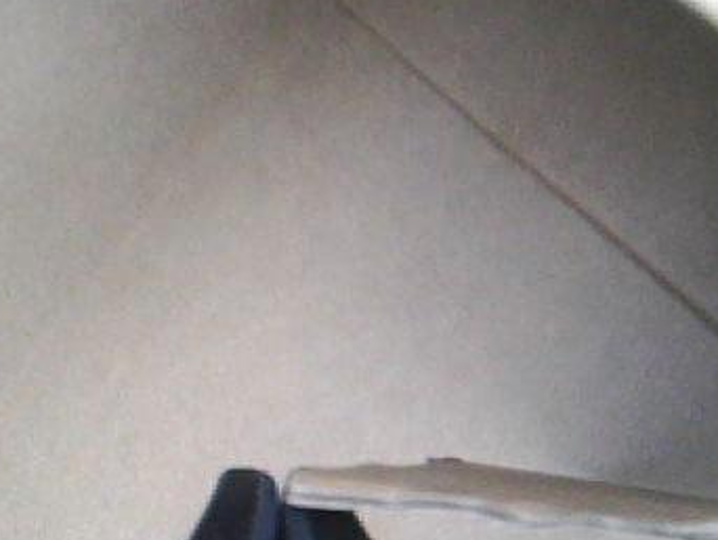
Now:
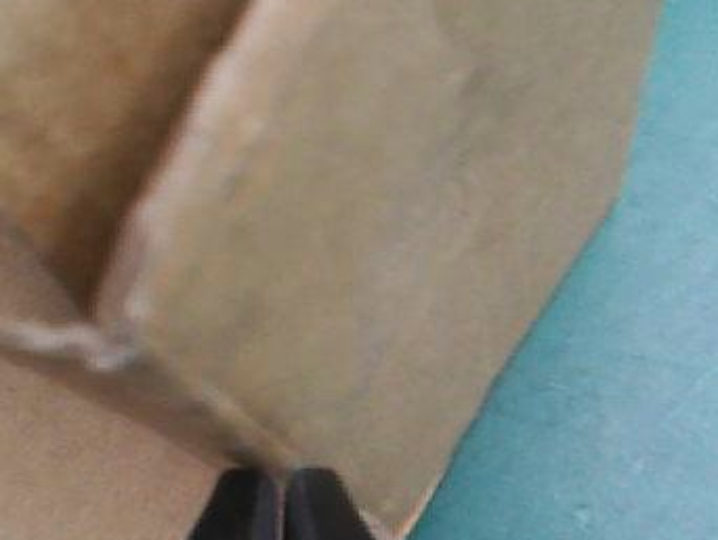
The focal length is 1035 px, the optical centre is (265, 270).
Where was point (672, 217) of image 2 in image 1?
out of view
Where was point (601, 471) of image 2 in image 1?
out of view
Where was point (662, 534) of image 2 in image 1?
out of view
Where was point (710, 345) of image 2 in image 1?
out of view
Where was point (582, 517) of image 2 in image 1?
out of view
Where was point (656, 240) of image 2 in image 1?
out of view
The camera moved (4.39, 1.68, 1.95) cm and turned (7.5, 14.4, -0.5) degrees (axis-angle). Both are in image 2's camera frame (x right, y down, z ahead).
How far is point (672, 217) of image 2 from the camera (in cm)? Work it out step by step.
Match in image 1: out of view, so can't triangulate
Estimated depth ≈ 24.2 cm
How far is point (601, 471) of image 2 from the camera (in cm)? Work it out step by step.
Match in image 1: out of view, so can't triangulate
Estimated depth ≈ 22.9 cm
